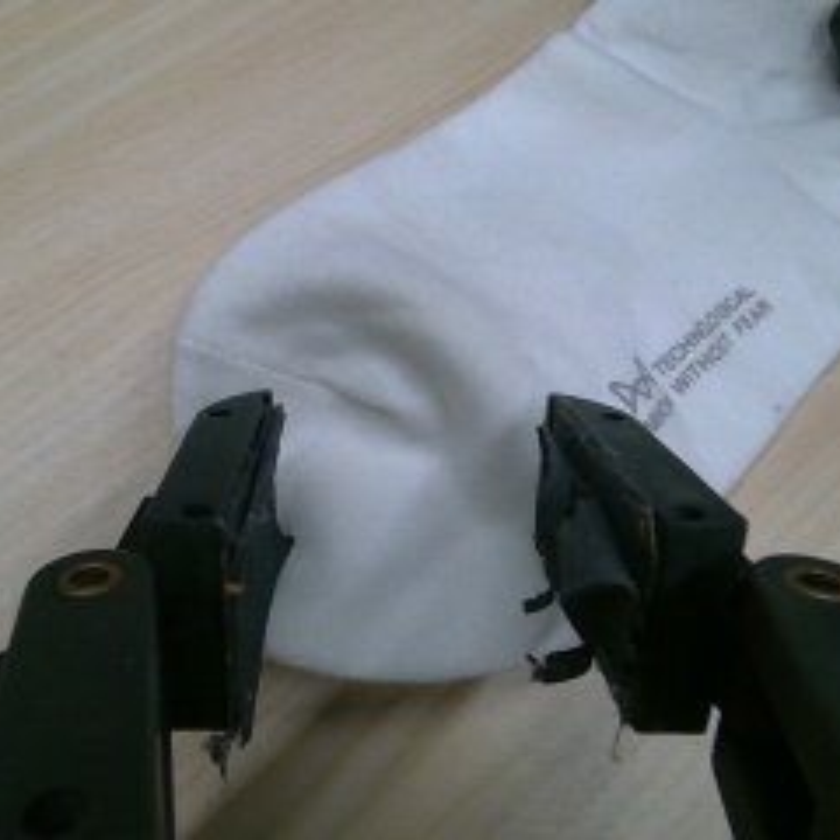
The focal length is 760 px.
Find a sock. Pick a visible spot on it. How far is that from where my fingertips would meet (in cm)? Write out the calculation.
Where the fingertips would meet: at (411, 470), depth ~ 11.4 cm
Sock: at (642, 236), depth ~ 14.6 cm
Forward = object depth - fingertip depth = 14.6 - 11.4 = 3.2 cm
Right of the fingertips ~ 4.7 cm
Down from the fingertips ~ -4.3 cm
Distance = sqrt(forward**2 + right**2 + down**2) = sqrt(3.2**2 + 4.7**2 + (-4.3)**2) = 7.1 cm
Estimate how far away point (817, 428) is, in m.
0.136
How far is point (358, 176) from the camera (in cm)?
13.4
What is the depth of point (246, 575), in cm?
7.6
